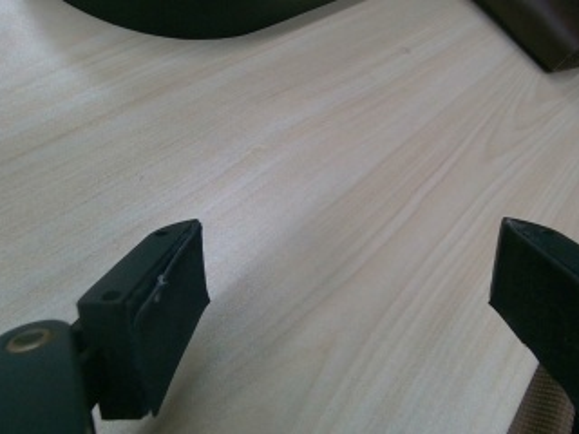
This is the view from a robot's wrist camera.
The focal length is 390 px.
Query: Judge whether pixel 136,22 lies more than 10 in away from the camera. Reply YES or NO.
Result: NO
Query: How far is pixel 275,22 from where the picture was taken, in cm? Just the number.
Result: 21.0
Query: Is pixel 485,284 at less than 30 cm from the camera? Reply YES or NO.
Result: YES
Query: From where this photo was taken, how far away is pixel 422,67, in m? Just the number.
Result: 0.231
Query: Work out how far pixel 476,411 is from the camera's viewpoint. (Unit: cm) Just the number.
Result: 14.1
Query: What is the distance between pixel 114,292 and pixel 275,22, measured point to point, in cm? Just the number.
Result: 18.5
